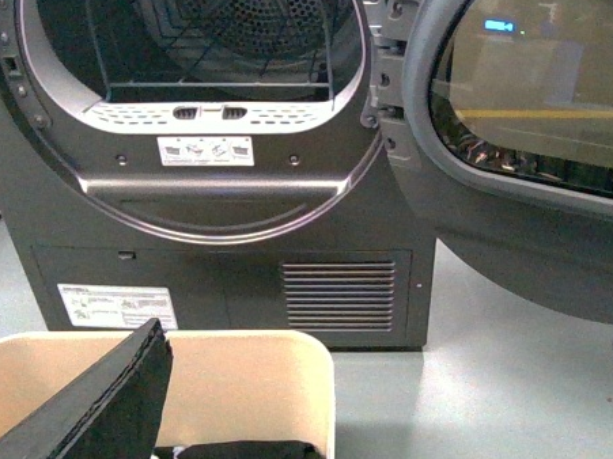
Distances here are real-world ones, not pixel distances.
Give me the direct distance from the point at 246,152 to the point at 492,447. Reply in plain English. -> I'd say 48.6 centimetres.
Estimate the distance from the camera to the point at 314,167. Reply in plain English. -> The point at 314,167 sits about 66.7 centimetres away.
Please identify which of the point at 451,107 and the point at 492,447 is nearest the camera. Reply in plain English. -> That would be the point at 451,107.
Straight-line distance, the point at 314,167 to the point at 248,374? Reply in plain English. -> approx 25.5 centimetres
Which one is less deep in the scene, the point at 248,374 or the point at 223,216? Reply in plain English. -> the point at 248,374
